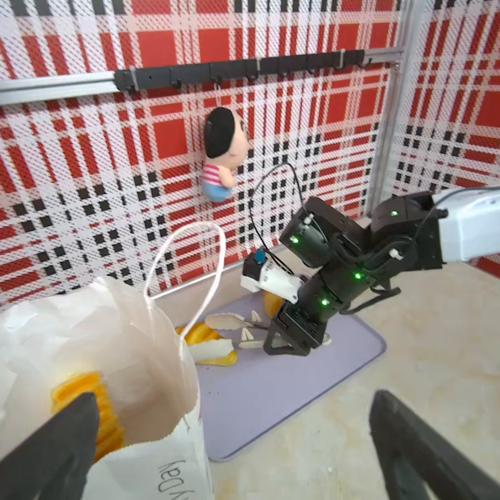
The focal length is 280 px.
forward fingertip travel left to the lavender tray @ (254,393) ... 10.2in
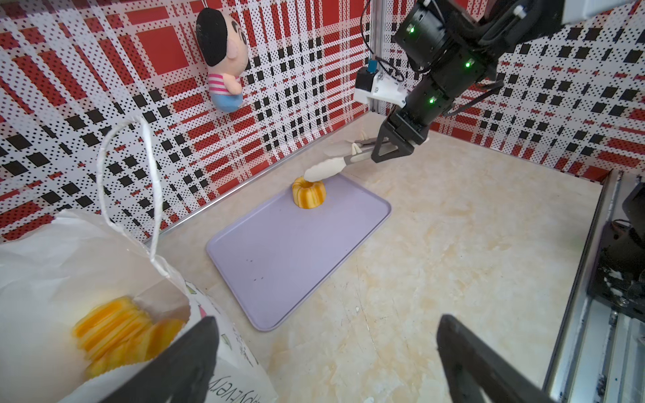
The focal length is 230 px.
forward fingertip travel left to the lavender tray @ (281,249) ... 13.1in
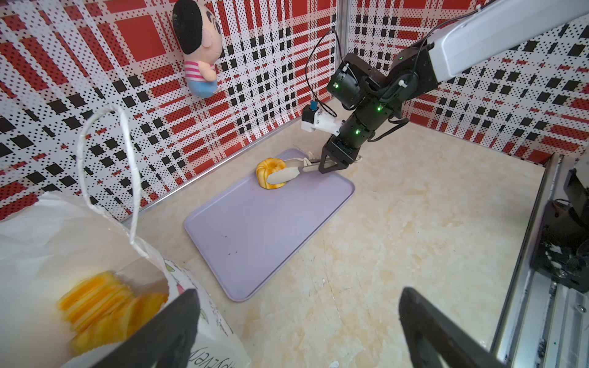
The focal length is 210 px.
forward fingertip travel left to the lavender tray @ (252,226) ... 13.0in
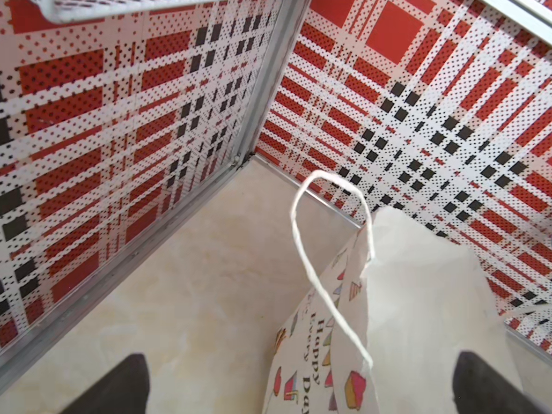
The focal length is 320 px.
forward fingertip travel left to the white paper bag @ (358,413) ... 1.9in
